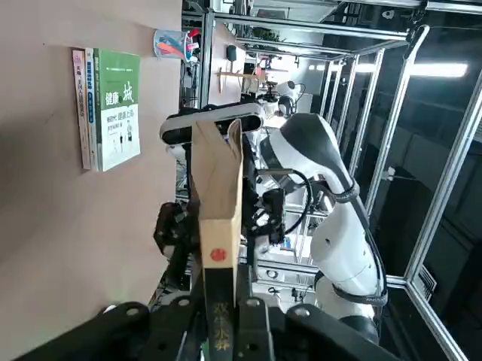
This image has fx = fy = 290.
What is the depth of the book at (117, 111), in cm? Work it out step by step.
Physical size ~ 23.6 cm
Edge pixels: (117, 52), (117, 165)
Size in pixels = 165 - 52 = 113 px
Depth = focal length * physical size / size in pixels = 290 * 23.6 / 113 = 60.6 cm
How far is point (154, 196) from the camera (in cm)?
105.5
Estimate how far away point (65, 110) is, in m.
0.524
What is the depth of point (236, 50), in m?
2.470
